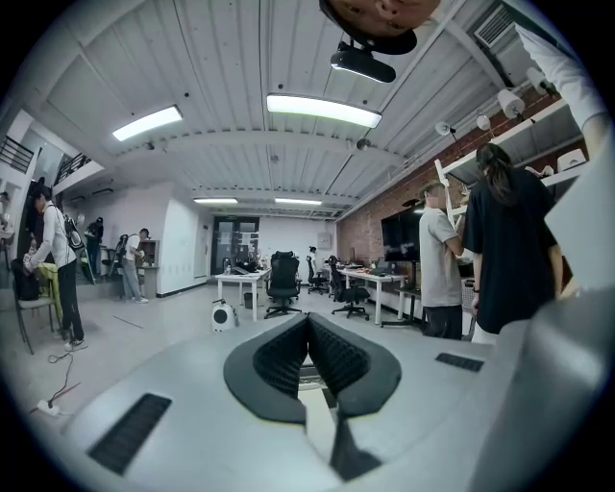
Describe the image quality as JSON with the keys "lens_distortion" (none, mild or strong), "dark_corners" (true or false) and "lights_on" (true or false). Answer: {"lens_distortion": "strong", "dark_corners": true, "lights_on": true}
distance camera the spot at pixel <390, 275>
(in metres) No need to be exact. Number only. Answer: 2.3
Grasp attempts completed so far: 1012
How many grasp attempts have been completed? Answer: 1012 grasp attempts
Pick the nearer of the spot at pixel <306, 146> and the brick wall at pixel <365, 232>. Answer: spot at pixel <306, 146>
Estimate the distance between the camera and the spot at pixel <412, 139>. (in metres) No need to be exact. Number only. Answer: 1.8
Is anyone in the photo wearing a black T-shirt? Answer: Yes, a person with dark tied-back hair on the right is wearing one.
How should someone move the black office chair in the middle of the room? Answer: Roll it slowly by its backrest.
